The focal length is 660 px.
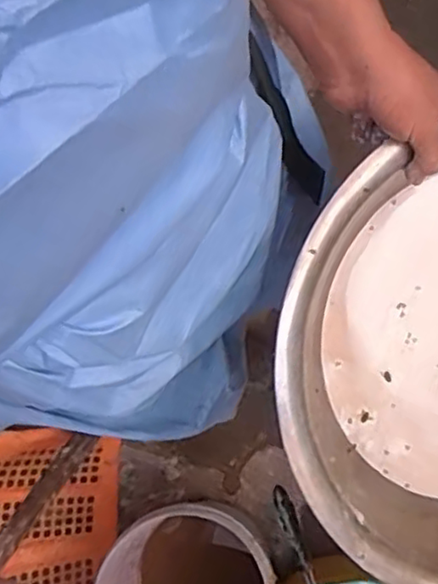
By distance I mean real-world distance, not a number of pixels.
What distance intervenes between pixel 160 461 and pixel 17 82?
3.630ft

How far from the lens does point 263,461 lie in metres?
1.211

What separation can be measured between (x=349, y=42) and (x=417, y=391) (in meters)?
0.273

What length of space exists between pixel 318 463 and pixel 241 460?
0.807 metres

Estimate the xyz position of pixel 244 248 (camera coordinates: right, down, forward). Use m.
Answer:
(0.018, -0.030, 0.438)

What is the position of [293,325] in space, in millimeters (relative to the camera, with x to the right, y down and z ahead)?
(48, 21, 413)

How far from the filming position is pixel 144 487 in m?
1.238

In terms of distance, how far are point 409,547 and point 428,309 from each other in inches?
6.81

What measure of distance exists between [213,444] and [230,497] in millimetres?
98

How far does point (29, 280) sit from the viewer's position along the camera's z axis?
0.788 feet

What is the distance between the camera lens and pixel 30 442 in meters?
1.135

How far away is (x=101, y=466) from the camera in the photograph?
48.09 inches

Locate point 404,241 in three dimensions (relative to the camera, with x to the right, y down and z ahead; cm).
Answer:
(14.2, -3.9, 48.6)

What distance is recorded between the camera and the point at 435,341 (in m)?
0.498

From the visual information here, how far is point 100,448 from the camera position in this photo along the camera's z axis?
3.998ft

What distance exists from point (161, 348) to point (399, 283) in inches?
7.60

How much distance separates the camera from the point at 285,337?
0.415 meters

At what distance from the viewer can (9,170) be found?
207 mm
